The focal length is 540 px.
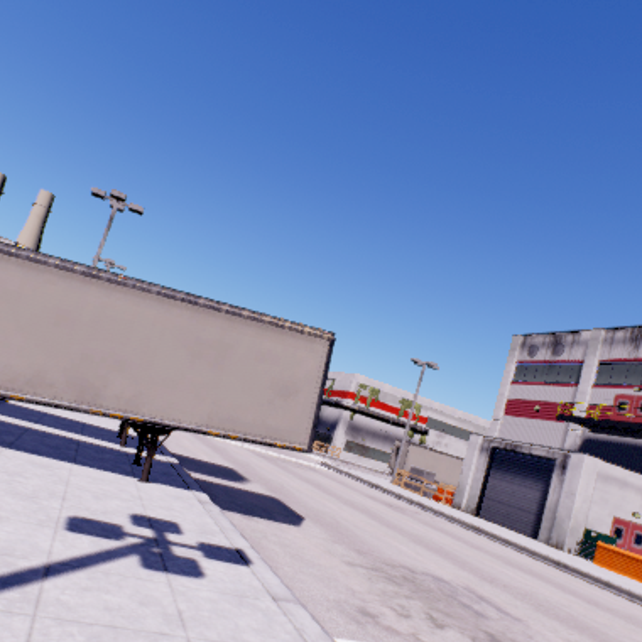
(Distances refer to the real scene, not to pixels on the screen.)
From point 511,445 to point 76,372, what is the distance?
27171mm

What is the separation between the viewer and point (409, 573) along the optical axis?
11.2 m

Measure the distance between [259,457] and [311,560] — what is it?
72.4 ft

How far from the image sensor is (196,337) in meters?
11.4

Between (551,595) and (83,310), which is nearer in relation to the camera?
(83,310)

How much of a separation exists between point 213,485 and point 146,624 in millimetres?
10993

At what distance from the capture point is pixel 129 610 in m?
4.65

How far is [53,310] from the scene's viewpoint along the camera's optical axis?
34.2 feet

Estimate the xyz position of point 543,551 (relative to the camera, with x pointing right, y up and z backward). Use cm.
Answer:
(953, -999, -2265)

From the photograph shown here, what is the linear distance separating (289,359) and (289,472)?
1655 centimetres

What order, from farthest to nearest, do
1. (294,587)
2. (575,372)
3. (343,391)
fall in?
1. (343,391)
2. (575,372)
3. (294,587)

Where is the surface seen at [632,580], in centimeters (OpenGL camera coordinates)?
(1296, -1087, -2191)

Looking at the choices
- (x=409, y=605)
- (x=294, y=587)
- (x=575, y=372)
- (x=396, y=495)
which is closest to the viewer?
(x=294, y=587)

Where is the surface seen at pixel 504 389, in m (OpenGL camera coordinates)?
(15.36, -5.95, -45.29)

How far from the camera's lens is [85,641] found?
3900 mm

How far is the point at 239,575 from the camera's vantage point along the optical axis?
6.65 m

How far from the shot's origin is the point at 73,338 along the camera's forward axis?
1052 cm

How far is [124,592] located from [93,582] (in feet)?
1.04

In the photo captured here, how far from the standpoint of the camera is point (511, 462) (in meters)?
31.4

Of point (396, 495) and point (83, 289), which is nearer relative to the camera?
point (83, 289)

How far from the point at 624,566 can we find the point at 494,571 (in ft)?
39.2

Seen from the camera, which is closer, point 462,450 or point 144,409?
point 144,409

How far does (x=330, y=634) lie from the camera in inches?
248
